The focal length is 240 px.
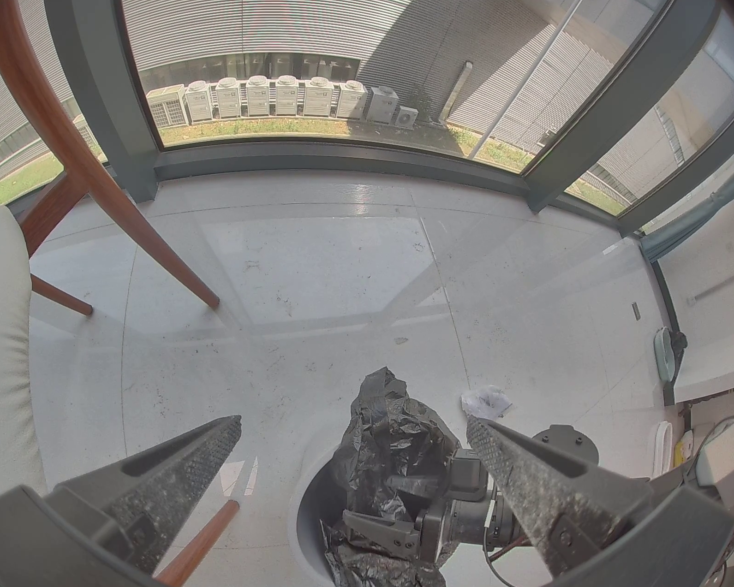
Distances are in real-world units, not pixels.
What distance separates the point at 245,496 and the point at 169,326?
38.0cm

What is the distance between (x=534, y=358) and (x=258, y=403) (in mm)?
770

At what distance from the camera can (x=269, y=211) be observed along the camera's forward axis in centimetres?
56.3

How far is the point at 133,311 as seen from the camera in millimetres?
386

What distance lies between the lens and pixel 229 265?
0.487 metres

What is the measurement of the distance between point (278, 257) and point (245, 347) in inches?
8.50

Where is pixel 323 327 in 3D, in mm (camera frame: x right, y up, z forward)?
(-91, -73, 501)

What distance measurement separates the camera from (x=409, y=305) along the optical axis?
22.90 inches

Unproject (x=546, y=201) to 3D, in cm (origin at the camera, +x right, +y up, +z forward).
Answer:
(79.5, 40.9, 89.8)

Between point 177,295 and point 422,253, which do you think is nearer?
point 177,295

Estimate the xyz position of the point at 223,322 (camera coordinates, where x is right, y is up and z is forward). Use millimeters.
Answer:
(-296, -59, 443)

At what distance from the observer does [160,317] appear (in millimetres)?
403

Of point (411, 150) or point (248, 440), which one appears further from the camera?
point (411, 150)

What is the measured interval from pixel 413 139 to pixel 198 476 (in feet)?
2.938

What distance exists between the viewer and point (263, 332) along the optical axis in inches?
18.17

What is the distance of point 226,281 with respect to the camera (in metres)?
0.474

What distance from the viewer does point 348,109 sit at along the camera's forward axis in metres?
0.581

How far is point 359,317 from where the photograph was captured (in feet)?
1.749

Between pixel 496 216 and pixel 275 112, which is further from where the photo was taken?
pixel 496 216

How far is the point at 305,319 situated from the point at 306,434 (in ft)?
0.773

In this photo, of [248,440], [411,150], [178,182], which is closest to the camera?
[248,440]

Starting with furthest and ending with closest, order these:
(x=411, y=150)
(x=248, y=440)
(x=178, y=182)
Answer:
1. (x=411, y=150)
2. (x=178, y=182)
3. (x=248, y=440)

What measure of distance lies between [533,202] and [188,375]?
4.459ft
